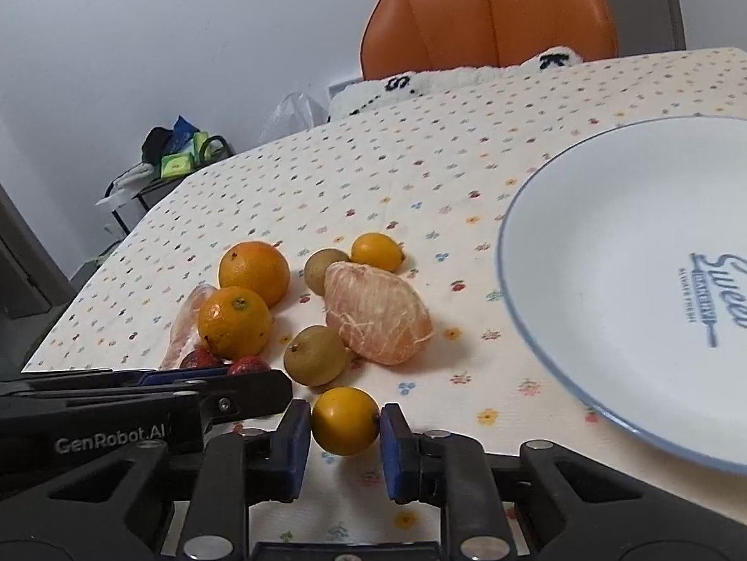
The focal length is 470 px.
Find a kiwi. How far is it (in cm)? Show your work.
Location: (314, 356)
Edges: (295, 336), (336, 377)
Size in pixels = √((336 − 295)² + (377 − 336)²) = 58 px
Actual size ≈ 2.5 cm
Distance = focal length × actual size ÷ size in pixels = 470 × 2.5 ÷ 58 = 20.3 cm
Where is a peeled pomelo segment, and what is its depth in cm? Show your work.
Location: (374, 308)
Edges: (361, 356), (389, 273)
Size in pixels = √((389 − 361)² + (356 − 273)²) = 88 px
Actual size ≈ 3.8 cm
Distance = focal length × actual size ÷ size in pixels = 470 × 3.8 ÷ 88 = 20.3 cm
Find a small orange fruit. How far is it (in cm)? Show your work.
Location: (233, 319)
Edges: (197, 323), (272, 323)
Size in pixels = 272 − 197 = 75 px
Actual size ≈ 3.9 cm
Distance = focal length × actual size ÷ size in pixels = 470 × 3.9 ÷ 75 = 24.4 cm
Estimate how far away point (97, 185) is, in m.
2.198
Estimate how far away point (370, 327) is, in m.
0.198
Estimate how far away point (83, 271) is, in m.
2.574
